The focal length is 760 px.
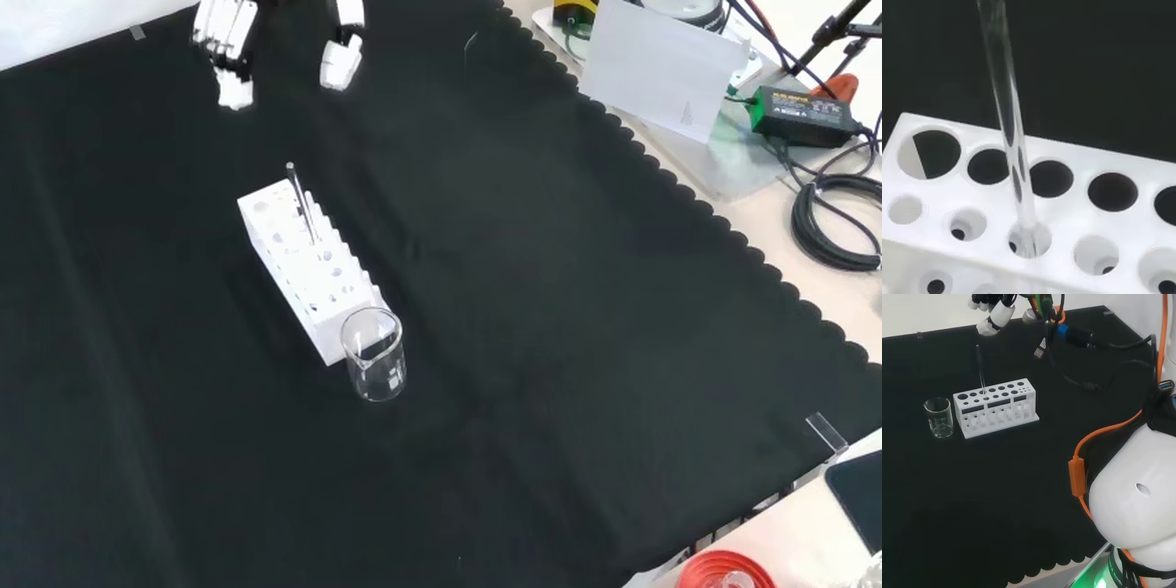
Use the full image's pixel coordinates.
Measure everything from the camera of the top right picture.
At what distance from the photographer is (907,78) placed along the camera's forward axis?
507 millimetres

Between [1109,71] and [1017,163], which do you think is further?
[1109,71]

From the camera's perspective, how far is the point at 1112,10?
53.1 centimetres

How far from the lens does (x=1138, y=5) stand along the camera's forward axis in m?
0.533

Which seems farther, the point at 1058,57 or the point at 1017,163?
the point at 1058,57

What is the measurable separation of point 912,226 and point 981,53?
208 mm

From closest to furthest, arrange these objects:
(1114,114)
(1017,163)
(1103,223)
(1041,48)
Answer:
(1017,163)
(1103,223)
(1114,114)
(1041,48)

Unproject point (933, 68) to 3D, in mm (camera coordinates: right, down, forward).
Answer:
(-65, -53, 511)

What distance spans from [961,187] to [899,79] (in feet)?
0.600

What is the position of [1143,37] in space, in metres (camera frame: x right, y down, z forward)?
(0.075, -0.073, 0.514)

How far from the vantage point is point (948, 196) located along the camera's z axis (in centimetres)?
34.3

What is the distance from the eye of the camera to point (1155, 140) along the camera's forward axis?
0.465 metres

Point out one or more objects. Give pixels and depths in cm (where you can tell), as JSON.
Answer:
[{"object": "thin glass rod", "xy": [997, 79]}, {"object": "white test tube rack", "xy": [1127, 285], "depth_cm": 31.2}]

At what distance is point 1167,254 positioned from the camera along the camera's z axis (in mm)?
328

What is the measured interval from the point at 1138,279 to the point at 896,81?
25.4 centimetres

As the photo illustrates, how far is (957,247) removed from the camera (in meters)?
0.327

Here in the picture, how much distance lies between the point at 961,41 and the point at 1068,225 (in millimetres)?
231

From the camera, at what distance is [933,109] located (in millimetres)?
490
